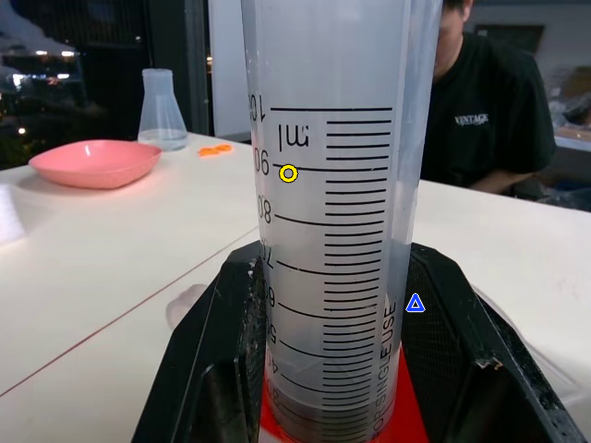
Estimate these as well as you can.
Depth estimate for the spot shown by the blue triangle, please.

82 millimeters, roughly.

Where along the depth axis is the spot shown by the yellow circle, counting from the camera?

About 68 millimeters from the camera.

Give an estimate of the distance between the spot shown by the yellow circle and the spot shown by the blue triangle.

Approximately 41 millimeters.

